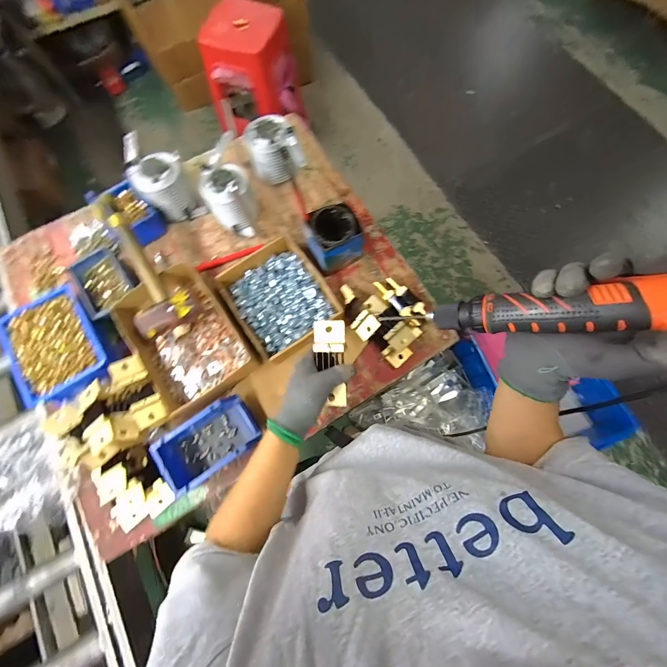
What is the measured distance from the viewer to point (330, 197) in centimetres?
74.8

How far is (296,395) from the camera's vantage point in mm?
397

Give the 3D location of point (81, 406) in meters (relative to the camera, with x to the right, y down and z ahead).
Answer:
(-0.446, 0.129, 0.543)

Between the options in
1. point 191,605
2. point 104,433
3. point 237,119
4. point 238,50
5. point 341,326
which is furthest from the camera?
point 237,119

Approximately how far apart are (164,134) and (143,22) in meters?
0.468

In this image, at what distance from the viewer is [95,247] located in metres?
0.703

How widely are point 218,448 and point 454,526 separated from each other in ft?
1.489

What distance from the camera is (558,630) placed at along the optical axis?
17.3cm

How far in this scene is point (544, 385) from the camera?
0.961 feet

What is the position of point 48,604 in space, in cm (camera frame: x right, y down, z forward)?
(-67.7, 64.3, 73.1)

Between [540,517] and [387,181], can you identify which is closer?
[540,517]

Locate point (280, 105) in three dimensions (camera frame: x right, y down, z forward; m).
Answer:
(-0.240, -1.026, 1.384)

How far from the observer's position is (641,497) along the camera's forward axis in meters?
0.235

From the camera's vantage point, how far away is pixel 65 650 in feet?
2.432

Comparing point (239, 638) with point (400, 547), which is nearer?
point (239, 638)

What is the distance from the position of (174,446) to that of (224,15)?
62.87 inches

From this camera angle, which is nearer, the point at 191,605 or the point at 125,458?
the point at 191,605

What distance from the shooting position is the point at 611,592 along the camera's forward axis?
0.587 ft

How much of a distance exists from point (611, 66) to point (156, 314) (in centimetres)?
283.4

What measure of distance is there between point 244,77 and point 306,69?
738mm

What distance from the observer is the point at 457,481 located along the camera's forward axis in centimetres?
27.8

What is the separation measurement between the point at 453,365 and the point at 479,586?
122.7cm

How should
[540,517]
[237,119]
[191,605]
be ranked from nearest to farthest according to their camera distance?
[540,517] → [191,605] → [237,119]
